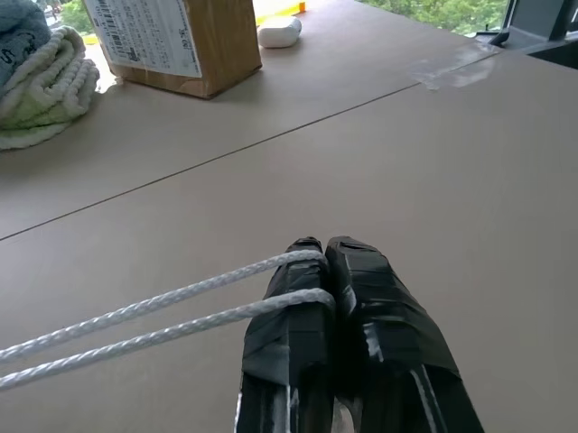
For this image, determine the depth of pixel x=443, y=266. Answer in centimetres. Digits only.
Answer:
16.2
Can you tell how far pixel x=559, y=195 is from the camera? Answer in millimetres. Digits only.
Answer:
187
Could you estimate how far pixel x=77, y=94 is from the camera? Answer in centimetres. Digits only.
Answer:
31.3
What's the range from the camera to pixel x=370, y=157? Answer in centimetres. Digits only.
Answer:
22.9
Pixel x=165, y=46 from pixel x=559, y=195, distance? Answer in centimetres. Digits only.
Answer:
30.3
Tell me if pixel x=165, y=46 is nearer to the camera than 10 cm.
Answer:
nope
